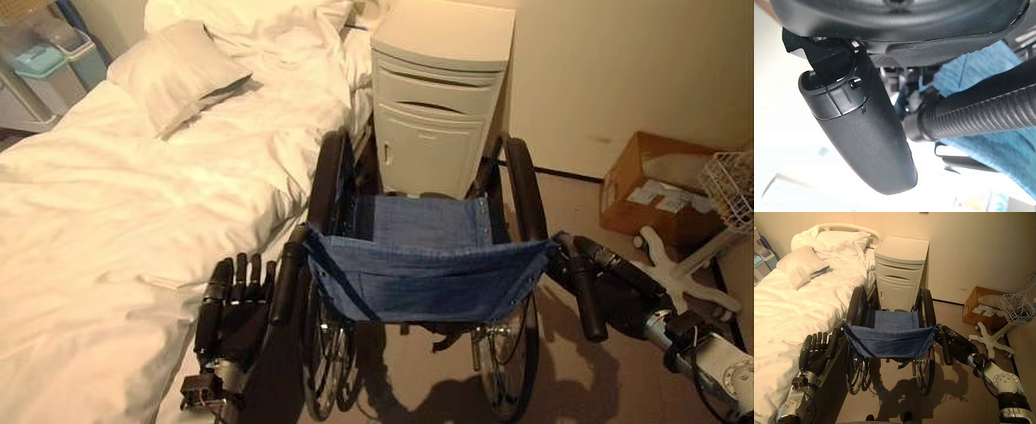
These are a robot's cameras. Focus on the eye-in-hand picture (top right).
What's the depth of point (828, 49) in this frame? Write numbers in words. Six centimetres.
Identify whichever of point (964, 32) and point (895, 122) lies farther from the camera. Point (895, 122).
Is point (868, 104) located more distant from the camera compared to point (1024, 107)? Return a boolean. False
how far is point (1024, 107) from point (808, 92) in real life
Write numbers in words. Fourteen centimetres.
How far is point (913, 164) from where the picture was taken? Write numbers in words. Nine centimetres.
I'd like the distance from the camera to point (808, 92). Write numbers in words. Six centimetres.
Compute the norm of the vector from point (895, 122) to point (828, 49). Write numbers in words. Five centimetres.
